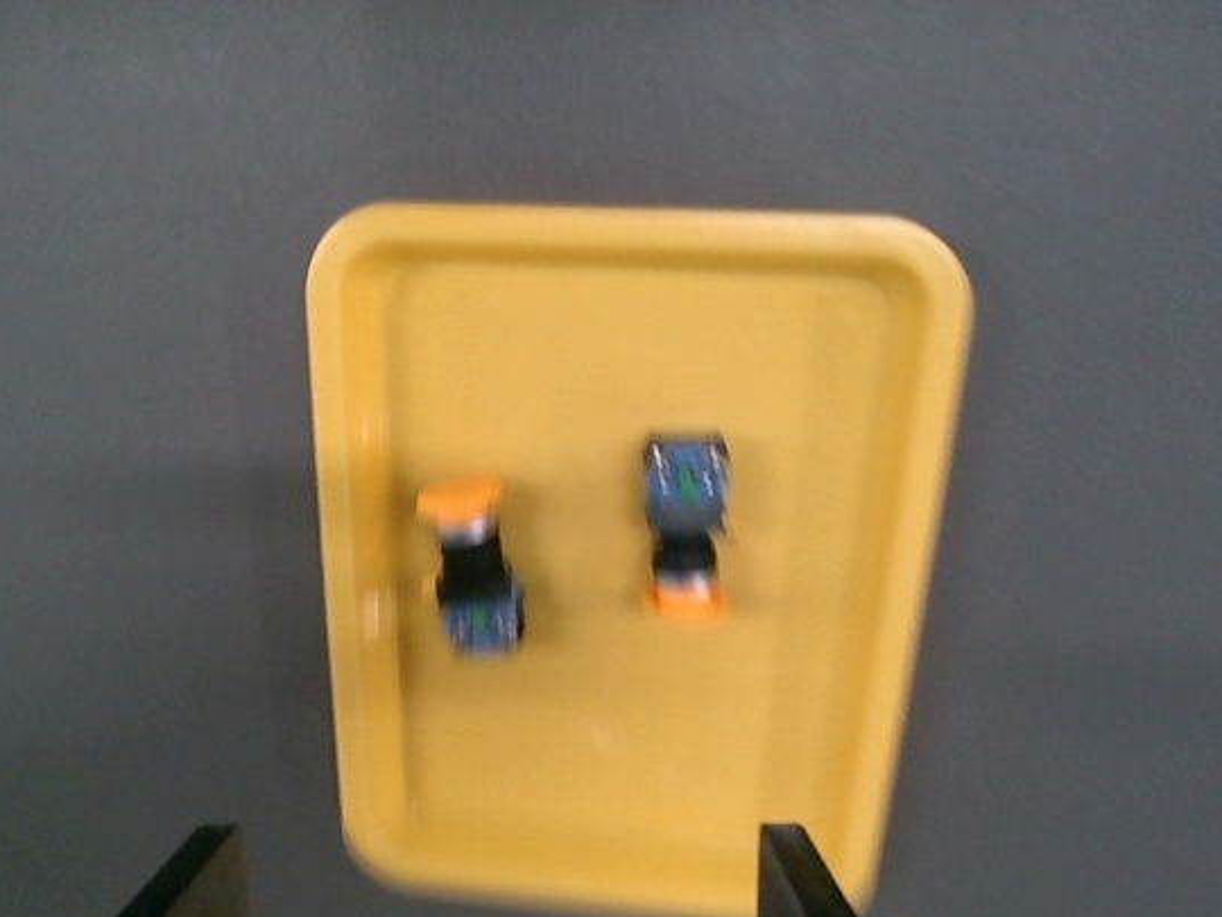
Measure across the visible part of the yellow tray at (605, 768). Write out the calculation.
True size ≈ 26.6 cm
Opposite edges: (325, 559), (926, 573)
Size in the image = sqrt((926 - 325)^2 + (573 - 559)^2) = 601 px
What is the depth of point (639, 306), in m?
0.378
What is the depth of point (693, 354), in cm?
38.1
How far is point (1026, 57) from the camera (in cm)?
32.9
